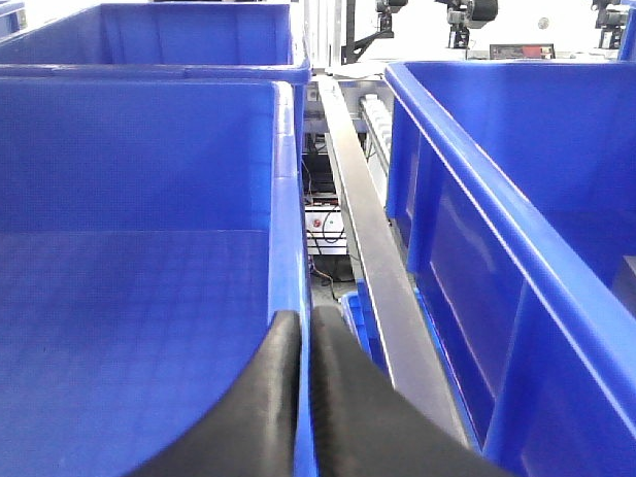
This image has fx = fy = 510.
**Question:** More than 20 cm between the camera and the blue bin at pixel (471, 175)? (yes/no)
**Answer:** yes

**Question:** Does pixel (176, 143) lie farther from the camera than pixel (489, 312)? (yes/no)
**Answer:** yes

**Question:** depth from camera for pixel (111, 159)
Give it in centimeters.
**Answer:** 47.2 cm

